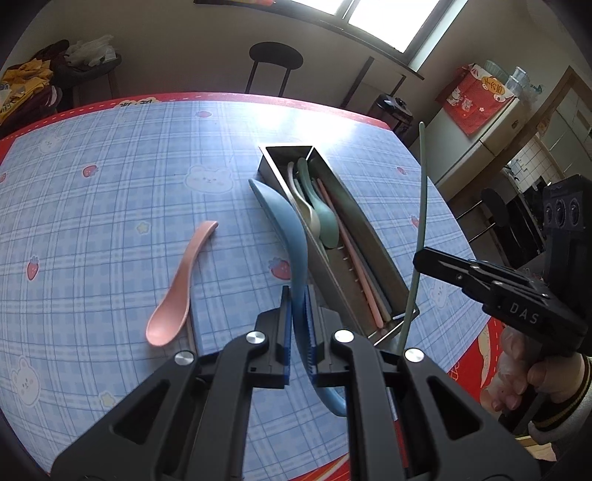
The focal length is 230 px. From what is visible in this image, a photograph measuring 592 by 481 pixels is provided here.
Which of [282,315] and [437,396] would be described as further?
[282,315]

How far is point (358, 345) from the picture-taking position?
0.07m

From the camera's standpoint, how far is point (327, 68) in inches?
42.08

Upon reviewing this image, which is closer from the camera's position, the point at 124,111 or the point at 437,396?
the point at 437,396

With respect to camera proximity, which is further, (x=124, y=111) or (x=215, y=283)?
(x=124, y=111)

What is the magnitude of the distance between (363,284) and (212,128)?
0.34m

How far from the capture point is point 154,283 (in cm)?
19.5

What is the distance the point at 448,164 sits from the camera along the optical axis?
1.45 metres

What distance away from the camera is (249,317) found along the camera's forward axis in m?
0.21

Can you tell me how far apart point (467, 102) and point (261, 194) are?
196.5 centimetres

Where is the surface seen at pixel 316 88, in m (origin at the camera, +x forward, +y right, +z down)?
(1.190, 0.130, -0.924)

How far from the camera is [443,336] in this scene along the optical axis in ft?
0.94

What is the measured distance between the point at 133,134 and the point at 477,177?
248.4 cm

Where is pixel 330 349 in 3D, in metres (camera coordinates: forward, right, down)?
(0.076, 0.013, 0.041)

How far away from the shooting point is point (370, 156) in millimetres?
472

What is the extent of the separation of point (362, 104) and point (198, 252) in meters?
1.64

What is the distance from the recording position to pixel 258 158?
1.104ft

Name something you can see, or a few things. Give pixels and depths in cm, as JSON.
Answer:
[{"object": "metal tray", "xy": [373, 244], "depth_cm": 28.2}, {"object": "pink spoon", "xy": [177, 292], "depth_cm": 18.9}]
